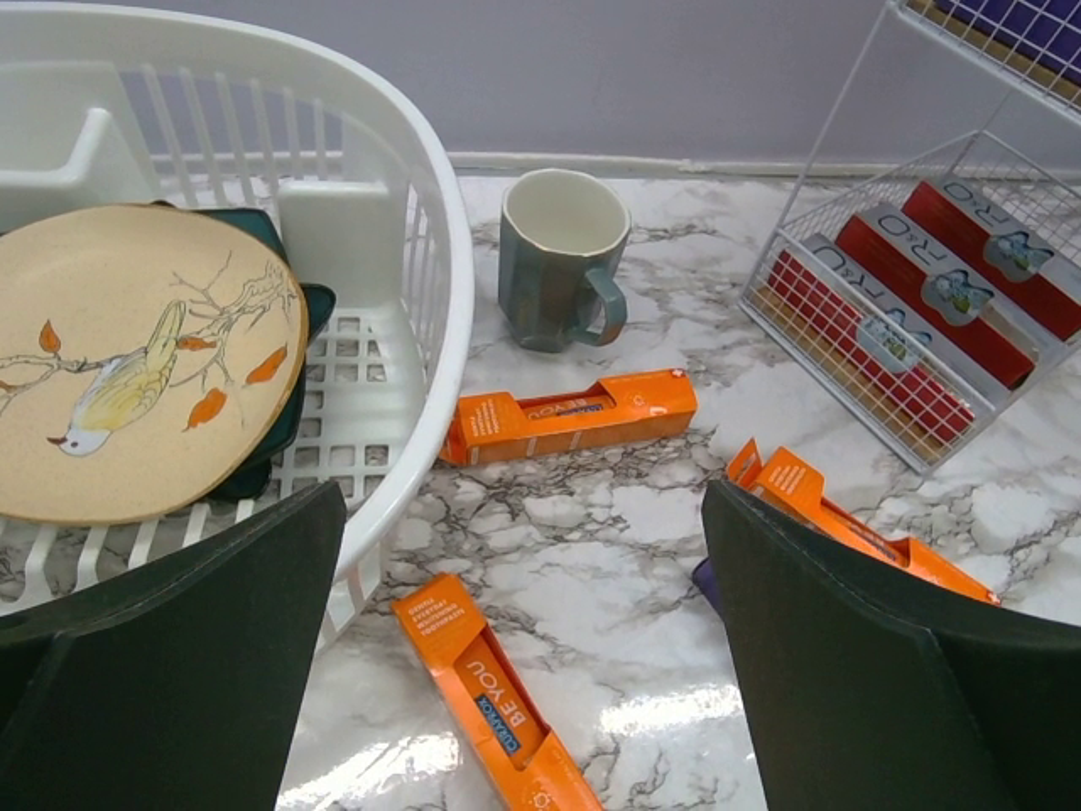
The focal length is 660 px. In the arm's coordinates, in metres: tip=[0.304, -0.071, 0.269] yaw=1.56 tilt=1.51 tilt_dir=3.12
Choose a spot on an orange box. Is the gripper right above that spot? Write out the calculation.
Orange box: at (527, 761)
Going straight down, the gripper lands at: (472, 711)
Error right in the picture ≈ 0.028 m
Error up in the picture ≈ -0.021 m
Picture right, in the arm's axes = (cos(yaw), sin(yaw)) = (cos(1.56), sin(1.56)) = (0.011, 1.000)
Picture up, in the arm's axes = (-sin(yaw), cos(yaw)) = (-1.000, 0.011)
Move = error right × picture right + error up × picture up = 0.028 × (0.011, 1.000) + (-0.021) × (-1.000, 0.011) = (0.021, 0.028) m
New position = tip + move = (0.304, -0.071) + (0.021, 0.028) = (0.325, -0.043) m
Distance to move = √(0.021² + 0.028²) = 0.035 m
Lined up (within 0.02 m)? 0.035 ≥ 0.02, so no
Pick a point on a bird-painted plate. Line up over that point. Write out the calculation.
Bird-painted plate: at (156, 321)
Going straight down, the gripper lands at: (472, 711)
Error right in the picture ≈ -0.197 m
Error up in the picture ≈ 0.196 m
Picture right, in the arm's axes = (cos(yaw), sin(yaw)) = (cos(1.56), sin(1.56)) = (0.011, 1.000)
Picture up, in the arm's axes = (-sin(yaw), cos(yaw)) = (-1.000, 0.011)
Move = error right × picture right + error up × picture up = -0.197 × (0.011, 1.000) + 0.196 × (-1.000, 0.011) = (-0.198, -0.195) m
New position = tip + move = (0.304, -0.071) + (-0.198, -0.195) = (0.106, -0.266) m
Distance to move = √((-0.198)² + (-0.195)²) = 0.278 m
Lined up to begin with (within 0.02 m)? 0.278 ≥ 0.02, so no
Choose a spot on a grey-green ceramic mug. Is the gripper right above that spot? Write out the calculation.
Grey-green ceramic mug: at (564, 227)
Going straight down, the gripper lands at: (472, 711)
Error right in the picture ≈ 0.042 m
Error up in the picture ≈ 0.295 m
Picture right, in the arm's axes = (cos(yaw), sin(yaw)) = (cos(1.56), sin(1.56)) = (0.011, 1.000)
Picture up, in the arm's axes = (-sin(yaw), cos(yaw)) = (-1.000, 0.011)
Move = error right × picture right + error up × picture up = 0.042 × (0.011, 1.000) + 0.295 × (-1.000, 0.011) = (-0.295, 0.045) m
New position = tip + move = (0.304, -0.071) + (-0.295, 0.045) = (0.009, -0.026) m
Distance to move = √((-0.295)² + 0.045²) = 0.298 m
Lined up (within 0.02 m)? 0.298 ≥ 0.02, so no
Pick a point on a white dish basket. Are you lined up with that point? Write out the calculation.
White dish basket: at (230, 114)
Going straight down, the gripper lands at: (472, 711)
Error right in the picture ≈ -0.185 m
Error up in the picture ≈ 0.342 m
Picture right, in the arm's axes = (cos(yaw), sin(yaw)) = (cos(1.56), sin(1.56)) = (0.011, 1.000)
Picture up, in the arm's axes = (-sin(yaw), cos(yaw)) = (-1.000, 0.011)
Move = error right × picture right + error up × picture up = -0.185 × (0.011, 1.000) + 0.342 × (-1.000, 0.011) = (-0.344, -0.181) m
New position = tip + move = (0.304, -0.071) + (-0.344, -0.181) = (-0.040, -0.252) m
Distance to move = √((-0.344)² + (-0.181)²) = 0.389 m
Lined up (within 0.02 m)? 0.389 ≥ 0.02, so no
